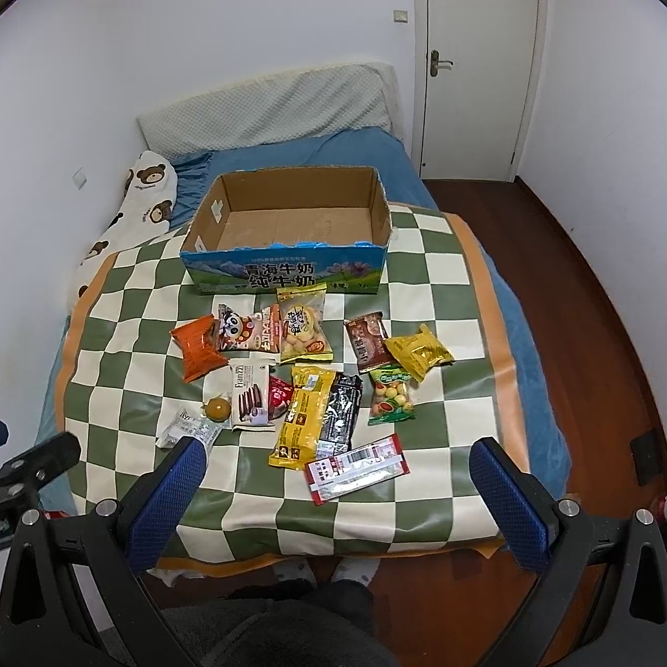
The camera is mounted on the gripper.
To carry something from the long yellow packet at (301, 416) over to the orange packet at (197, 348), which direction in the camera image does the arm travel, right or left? Left
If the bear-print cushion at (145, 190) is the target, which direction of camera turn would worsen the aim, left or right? Right
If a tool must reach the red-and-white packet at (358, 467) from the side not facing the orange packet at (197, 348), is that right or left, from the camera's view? Right
